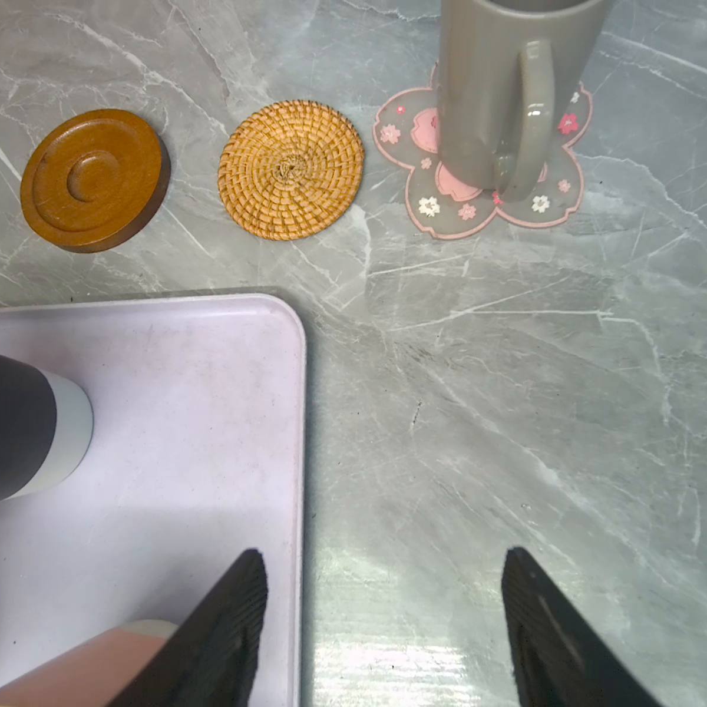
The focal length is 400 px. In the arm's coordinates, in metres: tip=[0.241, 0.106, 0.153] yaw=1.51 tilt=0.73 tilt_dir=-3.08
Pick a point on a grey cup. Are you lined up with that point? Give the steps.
Grey cup: pixel (516, 48)
Where the gripper would land if lowered straight down: (406, 500)
Gap right in the picture ~ 0.058 m
Gap up in the picture ~ 0.187 m
Picture right, in the arm's axes = (cos(yaw), sin(yaw)) = (cos(1.51), sin(1.51)) = (0.061, 0.998)
Picture up, in the arm's axes = (-sin(yaw), cos(yaw)) = (-0.998, 0.061)
Move = gap right * picture right + gap up * picture up = 0.058 * (0.061, 0.998) + 0.187 * (-0.998, 0.061) = (-0.183, 0.069) m
Goal = tip + move = (0.241, 0.106) + (-0.183, 0.069) = (0.058, 0.175) m
Distance to move = sqrt((-0.183)**2 + 0.069**2) = 0.196 m
Lined up (within 0.02 m)? 0.196 >= 0.02, so no
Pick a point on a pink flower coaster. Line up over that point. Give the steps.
Pink flower coaster: pixel (453, 210)
Where the gripper would land if lowered straight down: (406, 500)
Gap right in the picture ~ 0.036 m
Gap up in the picture ~ 0.176 m
Picture right, in the arm's axes = (cos(yaw), sin(yaw)) = (cos(1.51), sin(1.51)) = (0.061, 0.998)
Picture up, in the arm's axes = (-sin(yaw), cos(yaw)) = (-0.998, 0.061)
Move = gap right * picture right + gap up * picture up = 0.036 * (0.061, 0.998) + 0.176 * (-0.998, 0.061) = (-0.173, 0.047) m
Goal = tip + move = (0.241, 0.106) + (-0.173, 0.047) = (0.068, 0.153) m
Distance to move = sqrt((-0.173)**2 + 0.047**2) = 0.179 m
Already lined up (within 0.02 m)? 0.179 >= 0.02, so no
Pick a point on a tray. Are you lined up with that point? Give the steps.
Tray: pixel (88, 555)
Where the gripper would land if lowered straight down: (406, 500)
Gap right in the picture ~ -0.192 m
Gap up in the picture ~ -0.029 m
Picture right, in the arm's axes = (cos(yaw), sin(yaw)) = (cos(1.51), sin(1.51)) = (0.061, 0.998)
Picture up, in the arm's axes = (-sin(yaw), cos(yaw)) = (-0.998, 0.061)
Move = gap right * picture right + gap up * picture up = -0.192 * (0.061, 0.998) + (-0.029) * (-0.998, 0.061) = (0.017, -0.193) m
Goal = tip + move = (0.241, 0.106) + (0.017, -0.193) = (0.258, -0.087) m
Distance to move = sqrt(0.017**2 + (-0.193)**2) = 0.194 m
Lined up (within 0.02 m)? 0.194 >= 0.02, so no
